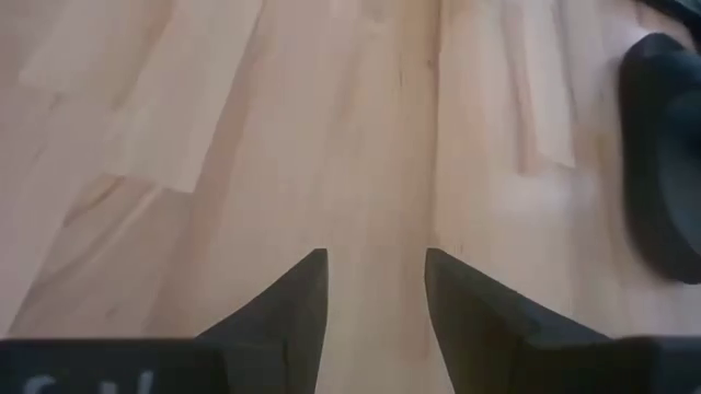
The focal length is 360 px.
> Which side would I find the black slide sandal at (661, 67) on relative to my fingers, left or right?
right
> Along the approach vector, what's the offset from the TCP to the black slide sandal at (661, 67), in centimeters?
25.6 cm
> How much do I need to move up or down, in my own frame, to center the gripper on the black slide sandal at (661, 67), in centimeters?
up 5.6 cm
